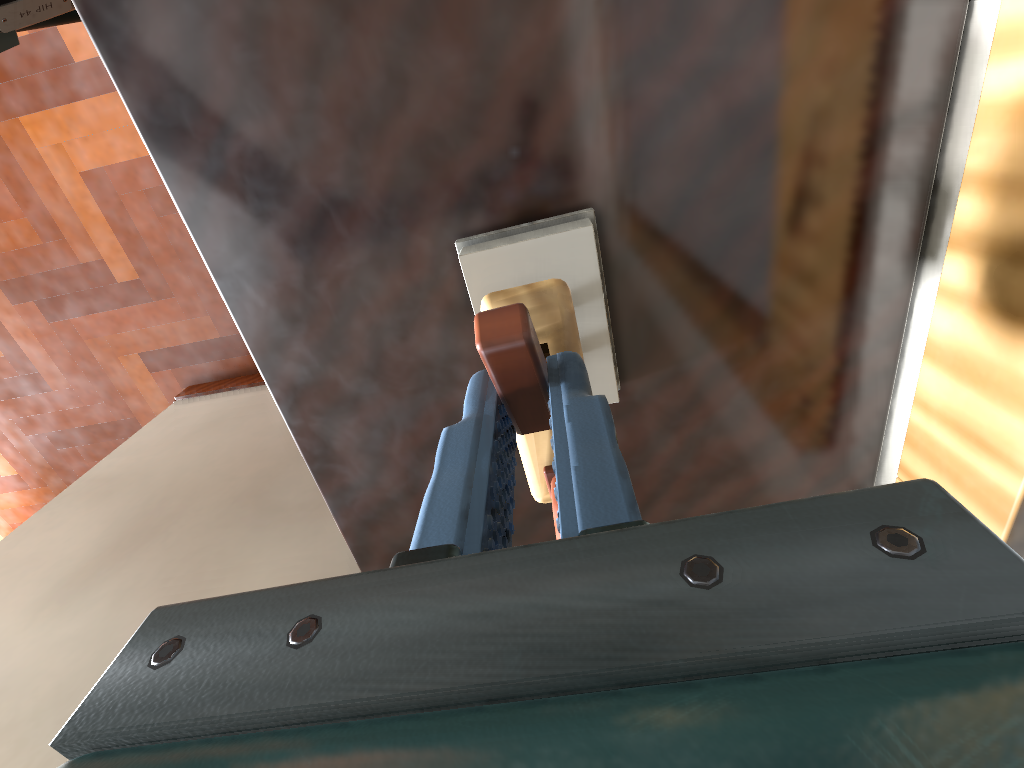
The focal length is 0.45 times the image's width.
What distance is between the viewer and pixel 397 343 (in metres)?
0.345

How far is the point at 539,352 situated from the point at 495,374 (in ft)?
0.044

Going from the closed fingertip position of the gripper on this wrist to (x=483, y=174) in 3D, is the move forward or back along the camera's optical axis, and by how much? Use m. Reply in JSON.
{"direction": "forward", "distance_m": 0.138}

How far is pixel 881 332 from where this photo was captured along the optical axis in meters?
0.331

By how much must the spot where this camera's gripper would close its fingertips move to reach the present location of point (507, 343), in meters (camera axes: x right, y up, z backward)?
(-0.007, 0.011, 0.037)

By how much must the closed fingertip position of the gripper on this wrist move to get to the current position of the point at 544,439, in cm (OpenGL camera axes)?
(0.9, -2.4, -6.7)

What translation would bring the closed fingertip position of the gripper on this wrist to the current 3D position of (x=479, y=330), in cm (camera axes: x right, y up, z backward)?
(-1.4, 1.4, 3.4)

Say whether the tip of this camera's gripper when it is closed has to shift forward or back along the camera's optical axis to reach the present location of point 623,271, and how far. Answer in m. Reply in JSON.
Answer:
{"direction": "forward", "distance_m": 0.163}

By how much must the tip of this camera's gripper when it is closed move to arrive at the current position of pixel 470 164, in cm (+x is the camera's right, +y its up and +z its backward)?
(-3.1, 13.2, -13.5)

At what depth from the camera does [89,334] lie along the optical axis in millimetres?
1368

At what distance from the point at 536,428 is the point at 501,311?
4.2 cm

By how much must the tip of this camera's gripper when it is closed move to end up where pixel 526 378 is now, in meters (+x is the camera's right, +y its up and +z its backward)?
(-0.002, 0.003, 0.027)

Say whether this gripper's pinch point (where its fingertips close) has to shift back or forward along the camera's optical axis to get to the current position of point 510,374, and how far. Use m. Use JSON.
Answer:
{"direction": "back", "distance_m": 0.028}

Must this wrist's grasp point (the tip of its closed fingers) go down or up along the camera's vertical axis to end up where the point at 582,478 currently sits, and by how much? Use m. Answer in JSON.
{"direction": "down", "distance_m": 0.017}

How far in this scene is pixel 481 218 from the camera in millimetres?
303

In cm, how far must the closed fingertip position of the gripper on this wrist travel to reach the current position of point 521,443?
7.4

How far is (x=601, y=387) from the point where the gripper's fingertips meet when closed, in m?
0.179

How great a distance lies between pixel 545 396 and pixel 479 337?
2.8 cm

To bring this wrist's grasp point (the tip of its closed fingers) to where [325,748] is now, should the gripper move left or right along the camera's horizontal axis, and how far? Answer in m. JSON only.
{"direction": "left", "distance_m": 0.025}

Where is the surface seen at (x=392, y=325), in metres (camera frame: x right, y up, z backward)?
(-0.084, 0.041, -0.339)
